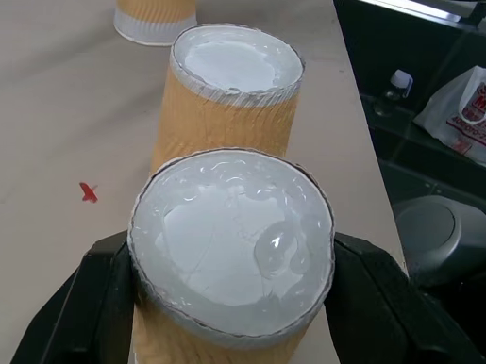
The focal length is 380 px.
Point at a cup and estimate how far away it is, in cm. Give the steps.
Pixel: (150, 18)
Endpoints: (114, 18), (195, 18)
Size in the image = 195 - 114 = 81 px
True size: about 6.4 cm
Distance = focal length * true size / size in the image = 380 * 6.4 / 81 = 30.0 cm
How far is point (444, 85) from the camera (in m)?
0.932
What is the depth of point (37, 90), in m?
0.240
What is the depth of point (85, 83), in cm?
24.9
